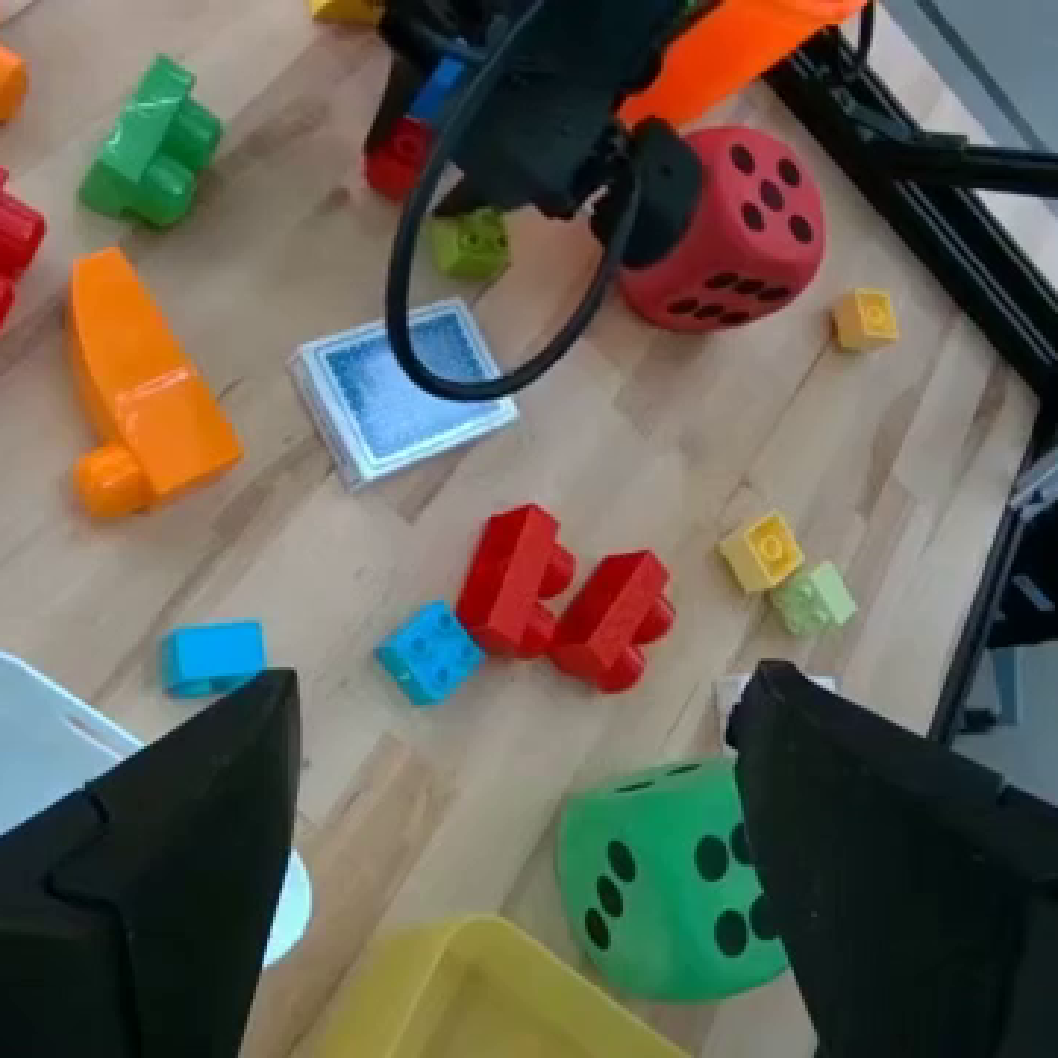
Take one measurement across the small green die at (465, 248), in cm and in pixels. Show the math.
Actual size ≈ 3.8 cm
Endpoints: (433, 255), (508, 240)
Size in the image = √((508 − 433)² + (255 − 240)²) = 76 px
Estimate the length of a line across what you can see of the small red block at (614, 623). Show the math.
Actual size ≈ 6.6 cm
Endpoints: (580, 678), (657, 559)
Size in the image = √((657 − 580)² + (678 − 559)²) = 142 px
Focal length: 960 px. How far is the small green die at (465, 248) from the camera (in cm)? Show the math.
Distance = focal length × actual size / size in the image = 960 × 3.8 / 76 = 48.0 cm
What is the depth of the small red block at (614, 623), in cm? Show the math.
Distance = focal length × actual size / size in the image = 960 × 6.6 / 142 = 44.6 cm
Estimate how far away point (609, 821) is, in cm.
38.3
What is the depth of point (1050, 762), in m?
1.973
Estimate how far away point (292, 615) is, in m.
0.395
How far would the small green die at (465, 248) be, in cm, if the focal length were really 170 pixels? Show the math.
Distance = focal length × actual size / size in the image = 170 × 3.8 / 76 = 8.5 cm
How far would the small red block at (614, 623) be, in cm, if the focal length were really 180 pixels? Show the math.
Distance = focal length × actual size / size in the image = 180 × 6.6 / 142 = 8.4 cm
